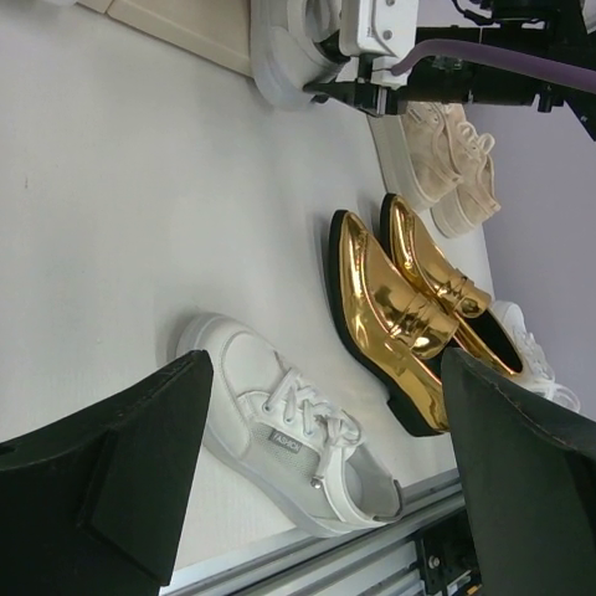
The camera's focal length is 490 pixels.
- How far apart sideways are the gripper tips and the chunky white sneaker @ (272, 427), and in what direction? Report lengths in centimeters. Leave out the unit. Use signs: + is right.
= -3.9
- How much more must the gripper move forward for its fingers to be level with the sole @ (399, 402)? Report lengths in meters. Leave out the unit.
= 0.188
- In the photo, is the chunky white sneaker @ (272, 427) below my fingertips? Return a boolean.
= True
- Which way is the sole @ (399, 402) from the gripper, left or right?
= right
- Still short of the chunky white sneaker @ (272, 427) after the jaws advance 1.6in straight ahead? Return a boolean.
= True
